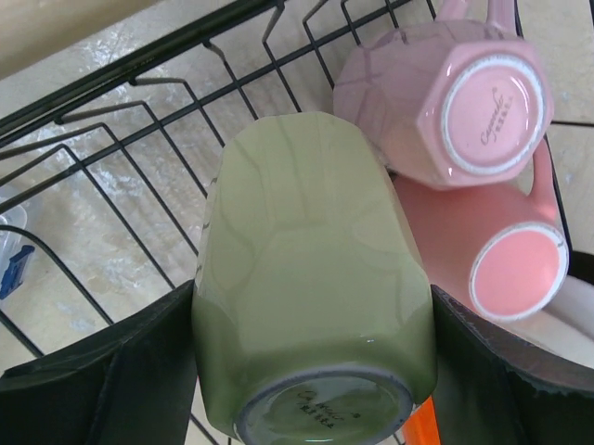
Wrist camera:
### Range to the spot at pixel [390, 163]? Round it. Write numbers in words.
nineteen centimetres

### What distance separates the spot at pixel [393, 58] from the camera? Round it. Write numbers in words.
eighteen centimetres

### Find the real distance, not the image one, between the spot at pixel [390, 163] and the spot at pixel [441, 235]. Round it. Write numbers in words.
five centimetres

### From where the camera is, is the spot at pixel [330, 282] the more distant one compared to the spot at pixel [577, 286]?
no

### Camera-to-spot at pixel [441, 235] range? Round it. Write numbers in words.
twenty-one centimetres

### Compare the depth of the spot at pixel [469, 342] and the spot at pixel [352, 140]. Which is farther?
the spot at pixel [352, 140]

